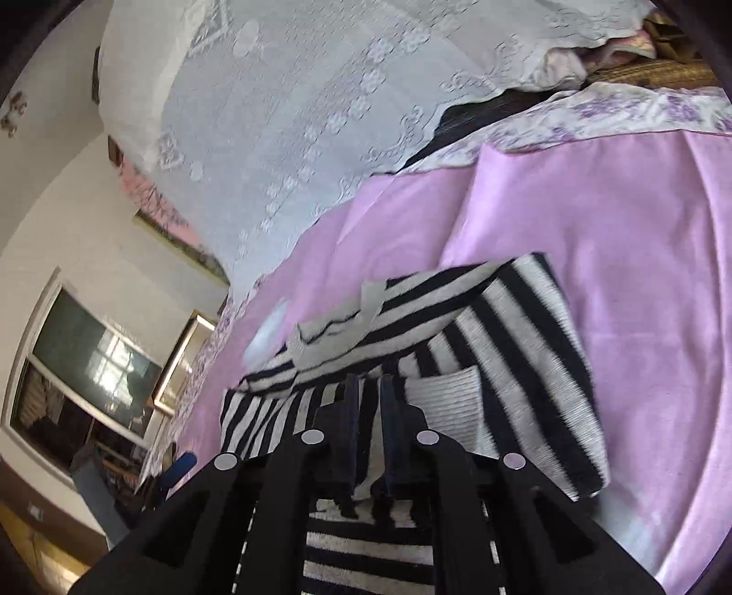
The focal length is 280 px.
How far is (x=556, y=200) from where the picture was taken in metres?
0.187

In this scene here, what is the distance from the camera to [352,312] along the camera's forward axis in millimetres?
303

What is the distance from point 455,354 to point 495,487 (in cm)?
12.3

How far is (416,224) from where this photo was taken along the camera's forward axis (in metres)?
0.332

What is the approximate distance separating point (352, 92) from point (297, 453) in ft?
1.747

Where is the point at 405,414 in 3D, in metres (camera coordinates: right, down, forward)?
(0.013, 0.035, 0.092)

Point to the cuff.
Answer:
[444, 403]

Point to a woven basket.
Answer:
(654, 73)

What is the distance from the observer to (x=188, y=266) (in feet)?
4.656

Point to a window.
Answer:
[92, 366]

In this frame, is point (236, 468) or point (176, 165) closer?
point (236, 468)

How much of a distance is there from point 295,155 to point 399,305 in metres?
0.488

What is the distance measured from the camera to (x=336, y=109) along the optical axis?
42.6cm

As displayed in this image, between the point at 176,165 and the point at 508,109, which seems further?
the point at 176,165

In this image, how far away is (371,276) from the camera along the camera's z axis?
0.332 metres

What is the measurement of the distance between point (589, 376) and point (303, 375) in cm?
26.2

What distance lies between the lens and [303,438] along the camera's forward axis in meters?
0.077

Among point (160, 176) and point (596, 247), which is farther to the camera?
point (160, 176)

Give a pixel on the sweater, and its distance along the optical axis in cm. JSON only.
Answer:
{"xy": [526, 343], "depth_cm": 13.8}

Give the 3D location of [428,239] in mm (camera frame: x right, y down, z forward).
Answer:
(67, -80, 300)

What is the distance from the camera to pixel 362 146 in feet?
1.597
